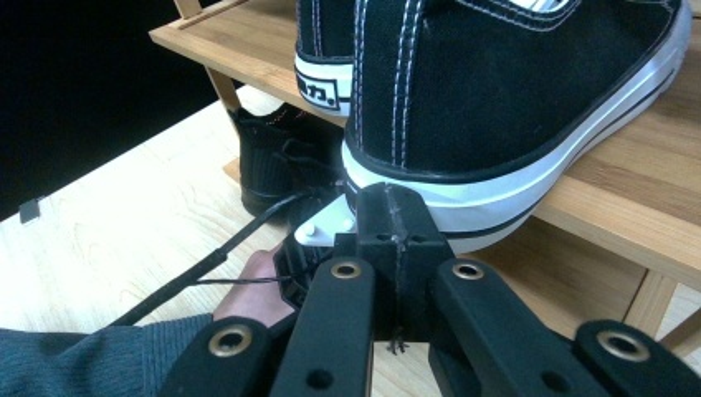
* **farther from camera (the spot at pixel (629,255) vs the spot at pixel (268,313)):** the spot at pixel (268,313)
* **depth of the black cloth sneaker at (515,100):** 4.8 inches
* **the spot at pixel (610,308) camera distance:** 11.4 inches
* **depth diff the spot at pixel (161,234) - the spot at pixel (683,86):** 9.5 inches
